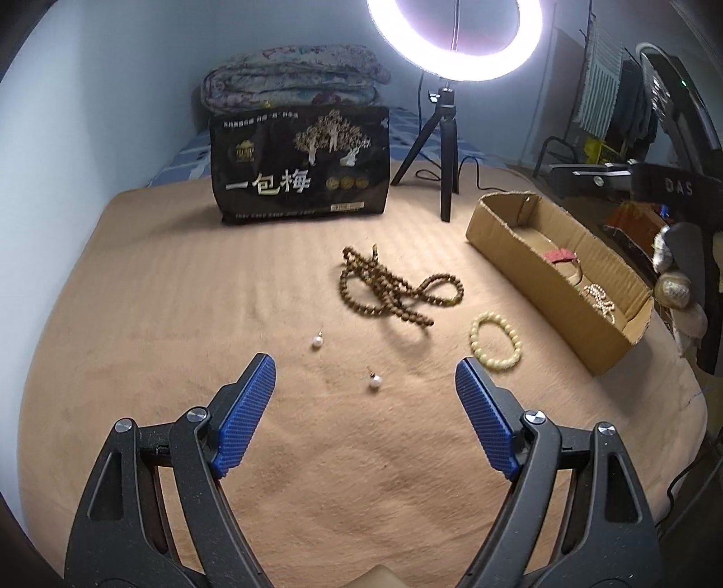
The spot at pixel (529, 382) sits 0.211 m from the camera.
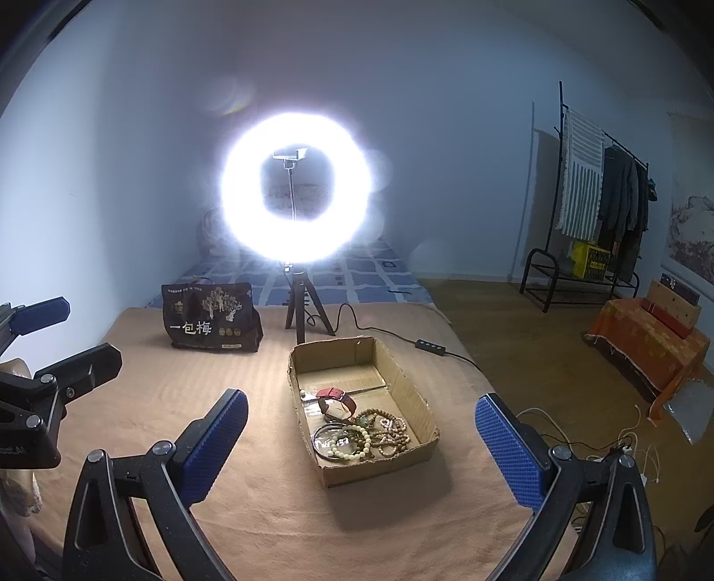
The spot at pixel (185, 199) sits 0.990 m from the camera.
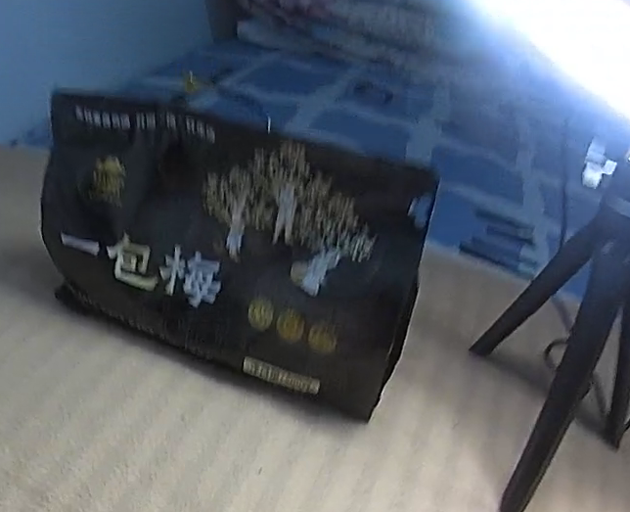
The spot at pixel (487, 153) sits 0.804 m from the camera.
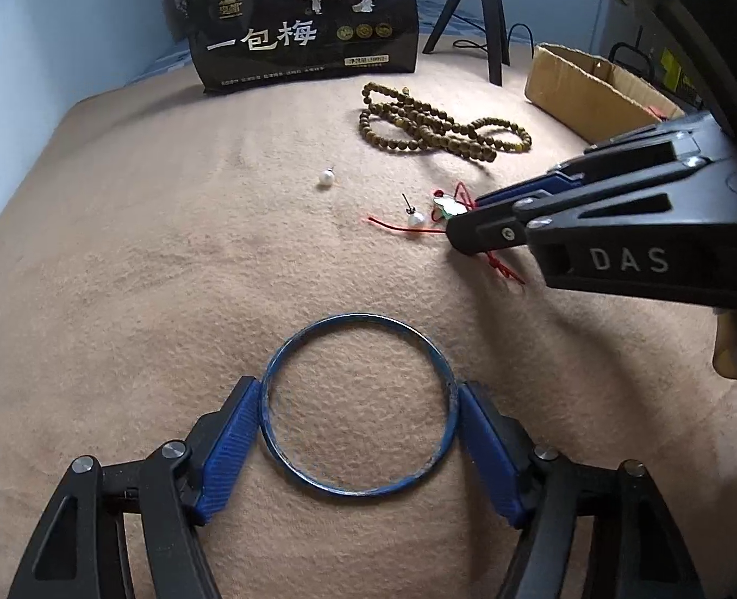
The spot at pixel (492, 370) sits 0.120 m from the camera.
